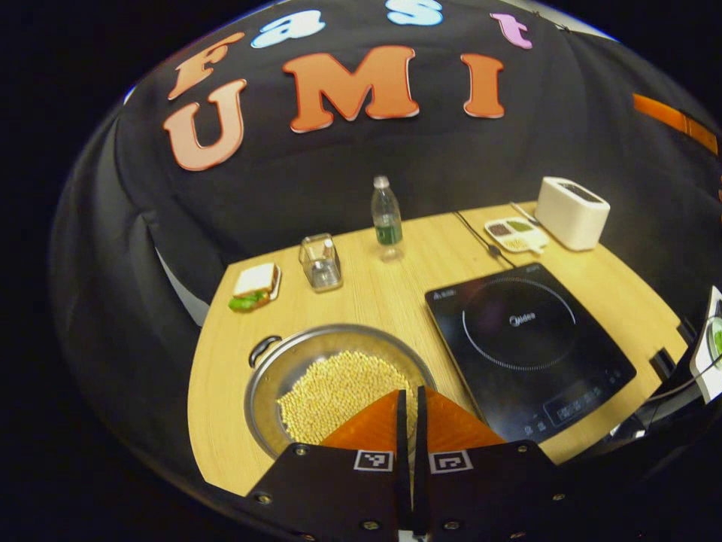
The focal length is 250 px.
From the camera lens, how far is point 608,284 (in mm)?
300

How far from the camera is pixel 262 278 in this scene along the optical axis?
477mm

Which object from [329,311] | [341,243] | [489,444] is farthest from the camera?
[341,243]

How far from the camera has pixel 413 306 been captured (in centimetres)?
39.9

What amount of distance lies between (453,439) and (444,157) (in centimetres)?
64.0

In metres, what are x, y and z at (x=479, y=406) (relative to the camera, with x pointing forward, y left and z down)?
(0.196, -0.121, 0.171)

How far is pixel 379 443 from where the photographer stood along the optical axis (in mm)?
77

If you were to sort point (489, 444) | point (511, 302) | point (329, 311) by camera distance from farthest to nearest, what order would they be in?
1. point (329, 311)
2. point (511, 302)
3. point (489, 444)

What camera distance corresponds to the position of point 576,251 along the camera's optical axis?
407 mm

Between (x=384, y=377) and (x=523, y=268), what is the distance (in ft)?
1.04

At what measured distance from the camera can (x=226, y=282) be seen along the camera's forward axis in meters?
0.60

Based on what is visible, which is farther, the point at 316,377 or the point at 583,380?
the point at 316,377

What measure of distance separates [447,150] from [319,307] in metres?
0.52

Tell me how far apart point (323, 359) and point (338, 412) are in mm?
93

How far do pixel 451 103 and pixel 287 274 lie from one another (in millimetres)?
618

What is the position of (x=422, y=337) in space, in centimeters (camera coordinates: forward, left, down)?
(34.2, -9.1, 11.6)

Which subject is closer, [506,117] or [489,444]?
[489,444]

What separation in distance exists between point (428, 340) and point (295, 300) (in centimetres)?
28.2

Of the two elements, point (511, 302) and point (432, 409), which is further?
point (511, 302)

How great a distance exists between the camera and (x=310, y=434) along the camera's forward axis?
0.23 meters

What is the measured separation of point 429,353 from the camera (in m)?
0.32

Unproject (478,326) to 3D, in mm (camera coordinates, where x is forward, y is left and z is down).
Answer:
(288, -158, 87)

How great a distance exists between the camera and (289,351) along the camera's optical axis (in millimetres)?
308
